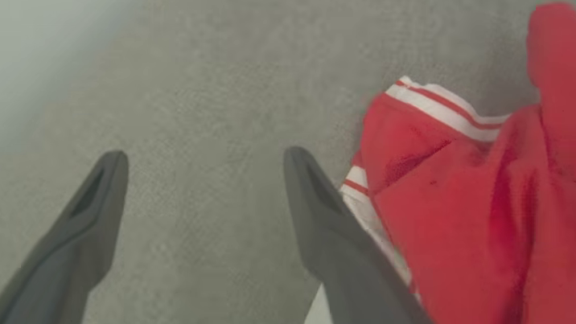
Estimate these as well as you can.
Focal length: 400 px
Work out how far pixel (59, 46) is from the camera's viewpoint. In centimetres, please. Digits only.
=> 40.1
Say the depth of pixel (76, 248). In centimetres, please. Digits only.
=> 7.1
How much more distant than pixel (523, 309) is pixel (83, 112)? In centimetres, please. Digits only.
=> 12.7
I'd like the distance from the camera to pixel (74, 60). In centimetres, please. Digits only.
=> 42.8
the depth at pixel (179, 296)? In centimetres, please. Digits only.
=> 22.8
the depth at pixel (544, 73)? In centimetres, please. Digits only.
=> 21.5
How far would I have to move to get from pixel (544, 73) to pixel (83, 112) in a straight line? In centimetres, please. Digits only.
=> 30.7
